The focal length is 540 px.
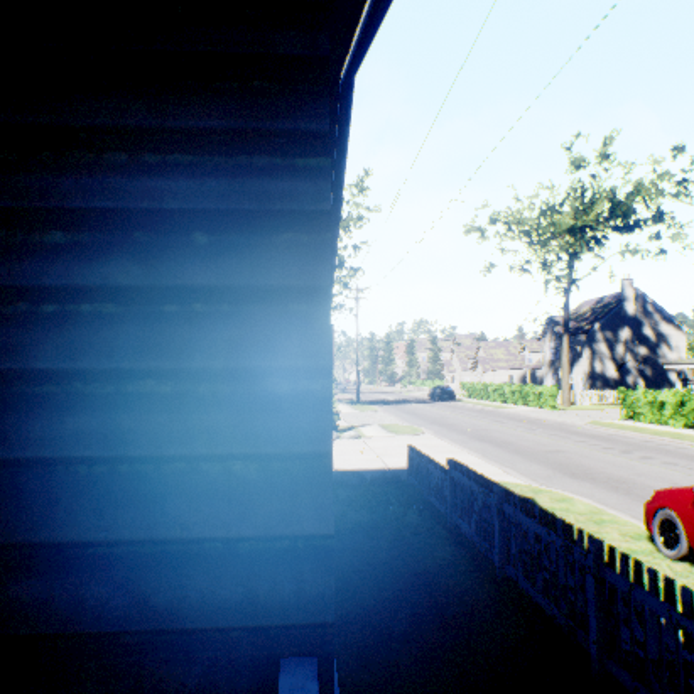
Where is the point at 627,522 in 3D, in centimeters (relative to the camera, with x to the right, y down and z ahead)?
(515, 322, 1007)

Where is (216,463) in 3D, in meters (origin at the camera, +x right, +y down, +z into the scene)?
(-0.37, 0.33, 1.54)

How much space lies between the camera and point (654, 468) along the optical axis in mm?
16138

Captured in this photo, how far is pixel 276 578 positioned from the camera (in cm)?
153

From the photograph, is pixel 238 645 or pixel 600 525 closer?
pixel 238 645

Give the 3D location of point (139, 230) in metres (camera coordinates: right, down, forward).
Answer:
(-0.60, -0.34, 1.55)

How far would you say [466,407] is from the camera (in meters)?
45.6

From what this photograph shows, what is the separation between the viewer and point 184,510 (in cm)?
152

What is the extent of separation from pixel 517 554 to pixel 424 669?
2.33m

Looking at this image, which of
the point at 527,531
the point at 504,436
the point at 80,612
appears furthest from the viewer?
the point at 504,436

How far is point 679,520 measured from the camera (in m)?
7.89

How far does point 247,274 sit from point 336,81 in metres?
6.25

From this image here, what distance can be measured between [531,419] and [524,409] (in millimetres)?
8775

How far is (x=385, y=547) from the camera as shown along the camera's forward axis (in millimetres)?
9016

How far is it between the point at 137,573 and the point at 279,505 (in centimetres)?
43

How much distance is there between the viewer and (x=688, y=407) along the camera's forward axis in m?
26.1

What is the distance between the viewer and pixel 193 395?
5.05 feet

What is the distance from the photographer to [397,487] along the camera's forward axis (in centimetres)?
1376

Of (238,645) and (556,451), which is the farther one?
(556,451)

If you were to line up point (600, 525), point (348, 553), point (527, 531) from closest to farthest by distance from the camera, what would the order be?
point (527, 531) < point (348, 553) < point (600, 525)

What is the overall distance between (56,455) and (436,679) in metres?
4.90

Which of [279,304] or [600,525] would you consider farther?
[600,525]

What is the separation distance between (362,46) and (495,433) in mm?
23236
